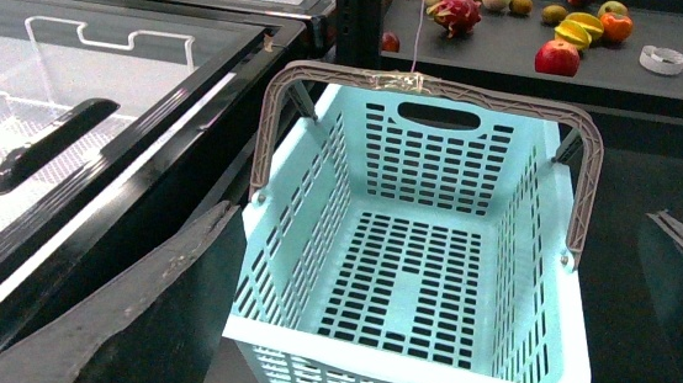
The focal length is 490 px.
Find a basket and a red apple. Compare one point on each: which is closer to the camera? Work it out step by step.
Basket: at (414, 223), depth ≈ 69.9 cm
Red apple: at (557, 57), depth ≈ 109.2 cm
Depths: 69.9 < 109.2
Closer: basket
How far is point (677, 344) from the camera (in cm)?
9.0
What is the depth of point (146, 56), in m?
0.917
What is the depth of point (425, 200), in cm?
70.4
